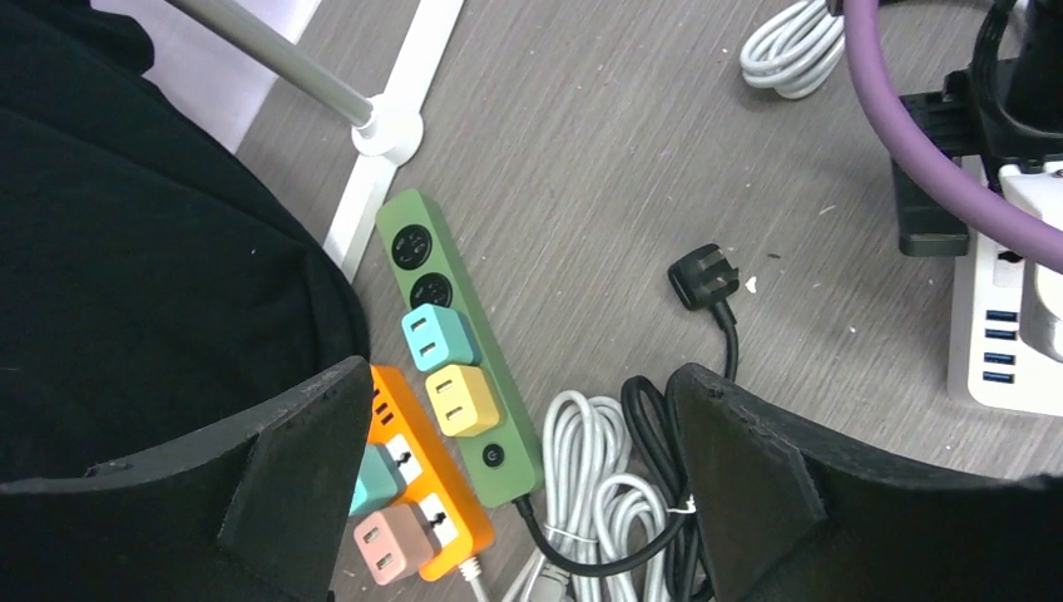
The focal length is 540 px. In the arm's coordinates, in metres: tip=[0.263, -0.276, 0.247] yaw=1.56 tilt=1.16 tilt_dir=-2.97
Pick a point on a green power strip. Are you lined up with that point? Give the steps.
Green power strip: at (503, 450)
Where the gripper would land if lowered vertically: (654, 408)
Gap right in the picture ≈ -0.100 m
Gap up in the picture ≈ -0.025 m
Picture right, in the arm's axes = (cos(yaw), sin(yaw)) = (cos(1.56), sin(1.56)) = (0.011, 1.000)
Picture up, in the arm's axes = (-sin(yaw), cos(yaw)) = (-1.000, 0.011)
Move = gap right * picture right + gap up * picture up = -0.100 * (0.011, 1.000) + (-0.025) * (-1.000, 0.011) = (0.024, -0.100) m
New position = tip + move = (0.263, -0.276) + (0.024, -0.100) = (0.287, -0.376) m
Distance to move = sqrt(0.024^2 + (-0.100)^2) = 0.103 m
Lined up (within 0.02 m)? 0.103 >= 0.02, so no
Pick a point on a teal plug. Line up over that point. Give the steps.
Teal plug: at (436, 332)
Where the gripper would land if lowered vertically: (654, 408)
Gap right in the picture ≈ -0.123 m
Gap up in the picture ≈ 0.048 m
Picture right, in the arm's axes = (cos(yaw), sin(yaw)) = (cos(1.56), sin(1.56)) = (0.011, 1.000)
Picture up, in the arm's axes = (-sin(yaw), cos(yaw)) = (-1.000, 0.011)
Move = gap right * picture right + gap up * picture up = -0.123 * (0.011, 1.000) + 0.048 * (-1.000, 0.011) = (-0.049, -0.122) m
New position = tip + move = (0.263, -0.276) + (-0.049, -0.122) = (0.214, -0.398) m
Distance to move = sqrt((-0.049)^2 + (-0.122)^2) = 0.131 m
Already lined up (within 0.02 m)? 0.131 >= 0.02, so no
